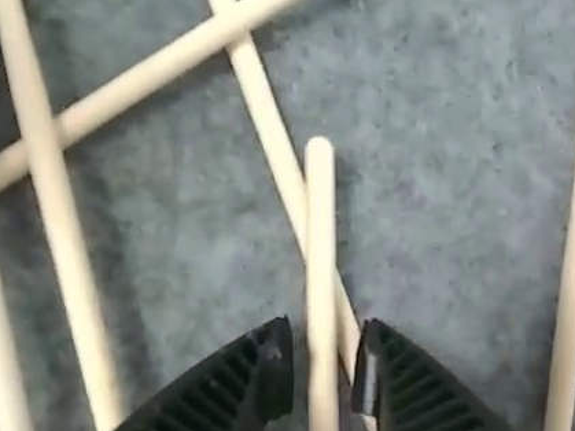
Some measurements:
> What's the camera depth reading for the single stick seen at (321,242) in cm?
13.9 centimetres
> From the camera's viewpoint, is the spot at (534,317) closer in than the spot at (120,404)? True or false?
false
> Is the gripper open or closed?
Slightly open
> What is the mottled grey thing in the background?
A flat surface
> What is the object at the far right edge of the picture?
It is a pale, wooden-looking stick.
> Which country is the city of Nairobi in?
Nairobi is in Kenya.
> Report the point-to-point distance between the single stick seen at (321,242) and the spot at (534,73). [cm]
7.3 centimetres
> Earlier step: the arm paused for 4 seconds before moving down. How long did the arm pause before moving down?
The arm paused for 4 seconds.
